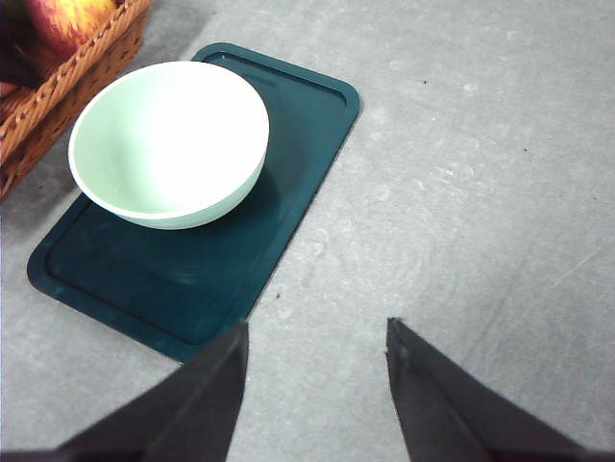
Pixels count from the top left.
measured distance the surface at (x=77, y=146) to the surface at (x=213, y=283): 0.127 metres.
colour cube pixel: Not visible.
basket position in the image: (x=67, y=78)
